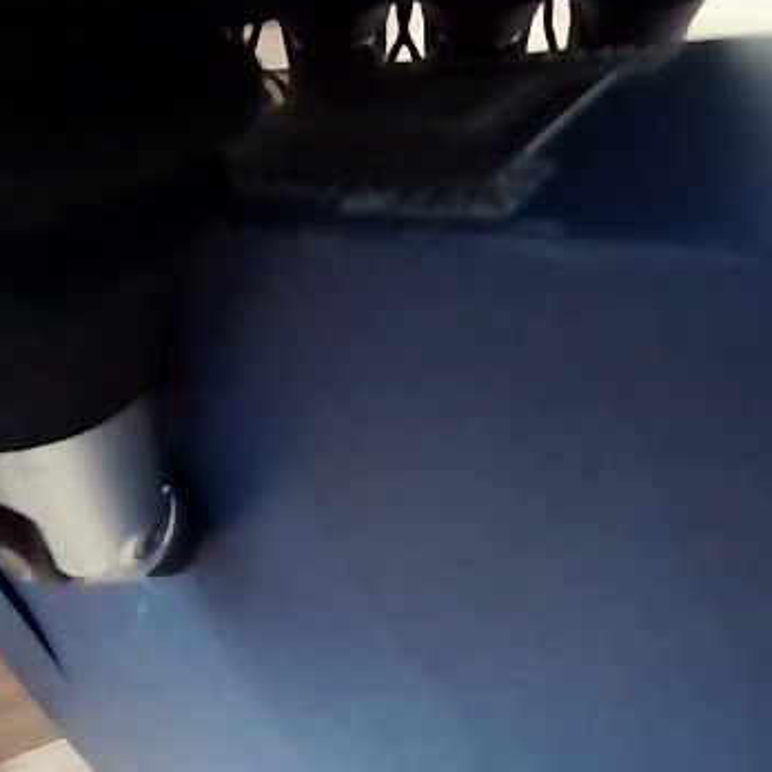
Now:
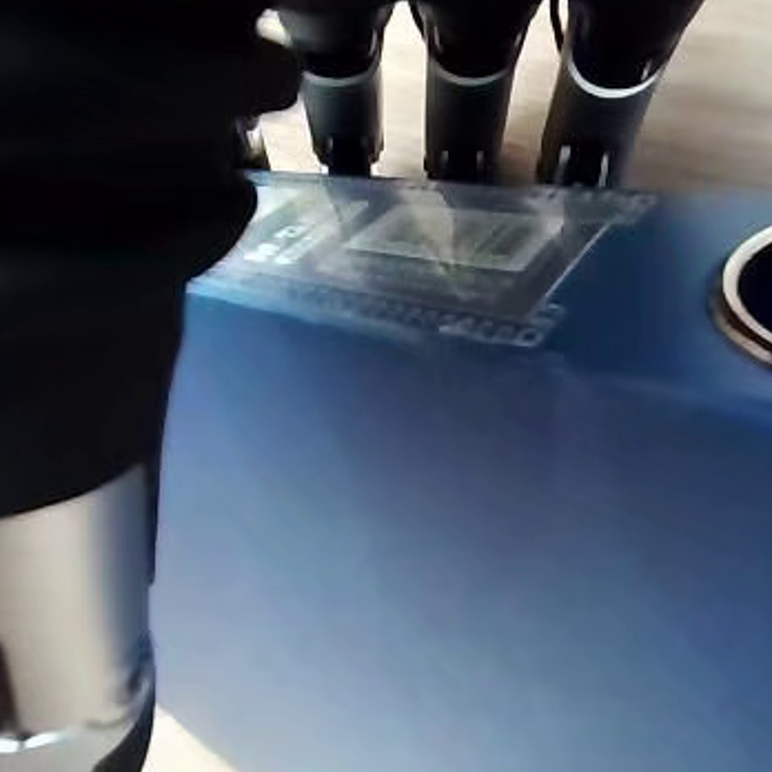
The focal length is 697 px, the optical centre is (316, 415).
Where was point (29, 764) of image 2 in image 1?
moved
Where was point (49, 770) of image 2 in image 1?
moved
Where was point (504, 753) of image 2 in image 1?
out of view
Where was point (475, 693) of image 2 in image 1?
out of view
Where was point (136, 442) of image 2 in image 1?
on the gripper
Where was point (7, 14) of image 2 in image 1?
on the gripper
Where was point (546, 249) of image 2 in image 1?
on the gripper
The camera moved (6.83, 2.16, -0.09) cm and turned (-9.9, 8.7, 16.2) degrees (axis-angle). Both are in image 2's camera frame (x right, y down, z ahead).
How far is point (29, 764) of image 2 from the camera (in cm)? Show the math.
Same point in image 1: it moved, so can't triangulate
Estimated depth ≈ 8.0 cm
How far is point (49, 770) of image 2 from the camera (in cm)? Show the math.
Same point in image 1: it moved, so can't triangulate
Estimated depth ≈ 8.1 cm
